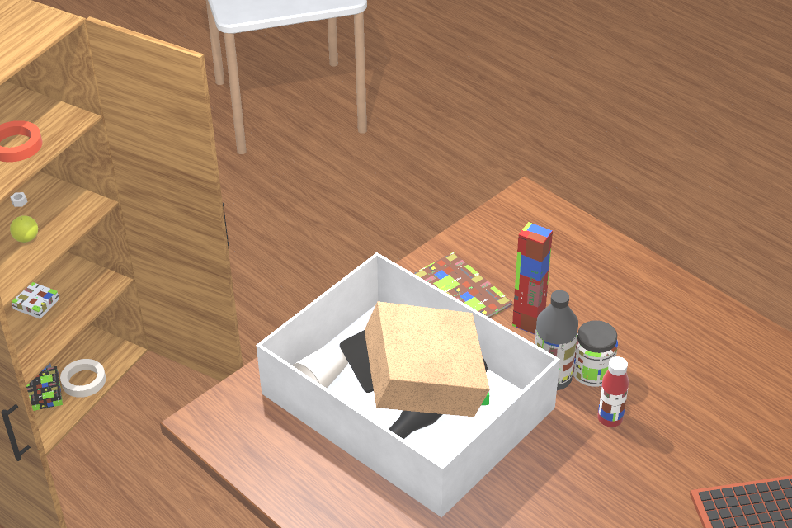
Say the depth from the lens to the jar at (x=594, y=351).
approx. 2.27 metres
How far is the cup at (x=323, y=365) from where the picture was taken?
approx. 2.28 metres
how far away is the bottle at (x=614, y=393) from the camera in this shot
approx. 2.20 metres
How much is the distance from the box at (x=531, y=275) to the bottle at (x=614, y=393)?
approx. 0.26 metres
